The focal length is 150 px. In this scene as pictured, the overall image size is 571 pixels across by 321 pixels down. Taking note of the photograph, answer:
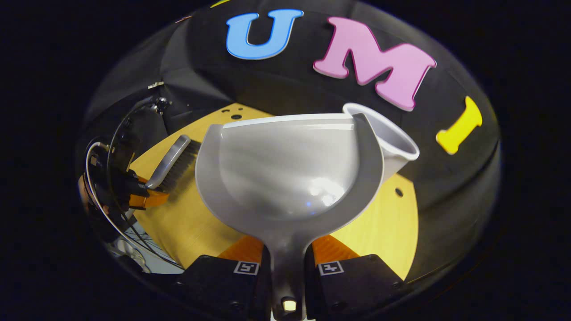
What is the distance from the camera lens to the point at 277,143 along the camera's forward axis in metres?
0.17

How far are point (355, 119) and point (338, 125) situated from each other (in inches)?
1.10

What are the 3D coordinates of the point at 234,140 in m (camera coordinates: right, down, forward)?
(-0.067, -0.035, 0.172)

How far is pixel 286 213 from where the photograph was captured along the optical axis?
0.470 feet

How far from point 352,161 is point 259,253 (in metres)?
0.14

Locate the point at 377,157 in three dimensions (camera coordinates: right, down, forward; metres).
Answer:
(0.095, -0.008, 0.127)

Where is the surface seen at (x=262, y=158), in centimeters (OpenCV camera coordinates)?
(-2.8, -0.7, 16.6)

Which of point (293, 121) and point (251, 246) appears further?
point (293, 121)

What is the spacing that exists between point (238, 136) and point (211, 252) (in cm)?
26.2

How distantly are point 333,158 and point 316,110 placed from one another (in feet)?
1.27

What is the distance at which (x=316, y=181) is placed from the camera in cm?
15.6

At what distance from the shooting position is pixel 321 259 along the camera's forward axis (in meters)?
0.07

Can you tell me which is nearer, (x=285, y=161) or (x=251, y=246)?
(x=251, y=246)

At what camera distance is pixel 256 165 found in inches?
6.51

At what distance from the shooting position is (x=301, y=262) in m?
0.08

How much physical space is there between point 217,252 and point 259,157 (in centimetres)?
23.9

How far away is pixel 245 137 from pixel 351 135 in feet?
0.43

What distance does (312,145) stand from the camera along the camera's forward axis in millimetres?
162

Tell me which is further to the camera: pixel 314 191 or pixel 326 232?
pixel 314 191

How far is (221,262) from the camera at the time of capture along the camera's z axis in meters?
0.06

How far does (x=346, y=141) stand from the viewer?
0.16 meters
